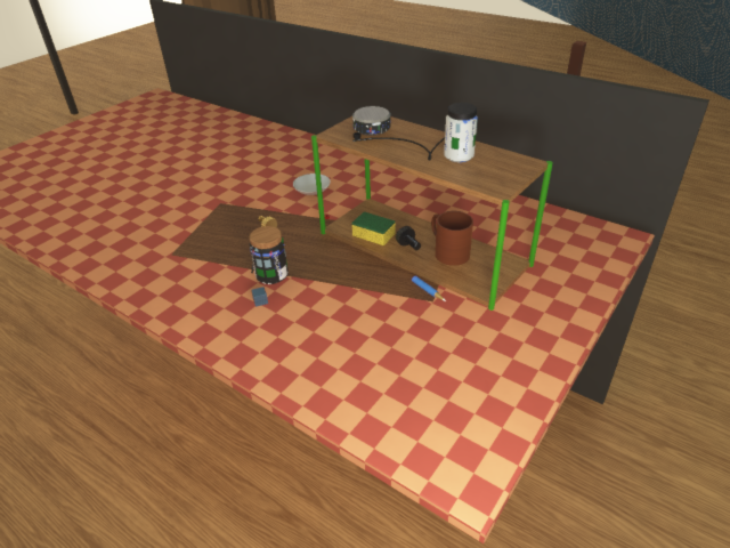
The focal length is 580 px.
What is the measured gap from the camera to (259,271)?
1268 millimetres

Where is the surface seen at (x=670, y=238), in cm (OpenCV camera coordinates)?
(135.9, -16.0, 256.2)

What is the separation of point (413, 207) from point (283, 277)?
0.43 metres

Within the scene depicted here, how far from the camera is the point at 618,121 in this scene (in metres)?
1.36

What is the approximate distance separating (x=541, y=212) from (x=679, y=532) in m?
0.99

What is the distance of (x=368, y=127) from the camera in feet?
4.13

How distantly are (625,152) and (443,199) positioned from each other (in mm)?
459

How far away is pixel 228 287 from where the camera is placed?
129.1 centimetres

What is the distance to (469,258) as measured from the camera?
131.9 cm

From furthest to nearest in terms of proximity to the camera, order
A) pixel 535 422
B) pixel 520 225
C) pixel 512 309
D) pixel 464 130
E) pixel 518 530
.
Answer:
pixel 518 530, pixel 520 225, pixel 512 309, pixel 464 130, pixel 535 422

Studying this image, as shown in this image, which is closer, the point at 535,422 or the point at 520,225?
the point at 535,422

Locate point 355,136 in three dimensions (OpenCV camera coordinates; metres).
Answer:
(-0.021, -0.301, 1.260)

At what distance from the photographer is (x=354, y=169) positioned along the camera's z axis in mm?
1699

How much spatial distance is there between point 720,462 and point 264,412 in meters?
1.39

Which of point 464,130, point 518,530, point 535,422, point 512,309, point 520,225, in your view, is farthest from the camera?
point 518,530

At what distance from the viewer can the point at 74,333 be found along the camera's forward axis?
221.2 cm

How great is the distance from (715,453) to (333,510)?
1.14 meters

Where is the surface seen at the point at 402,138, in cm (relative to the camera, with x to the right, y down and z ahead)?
(8.0, -29.3, 124.8)

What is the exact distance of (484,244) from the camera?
4.465 ft

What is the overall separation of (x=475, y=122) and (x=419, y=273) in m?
0.35

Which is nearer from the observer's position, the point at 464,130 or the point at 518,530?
the point at 464,130

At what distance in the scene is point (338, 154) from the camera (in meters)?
1.78

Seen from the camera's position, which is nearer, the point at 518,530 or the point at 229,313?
the point at 229,313
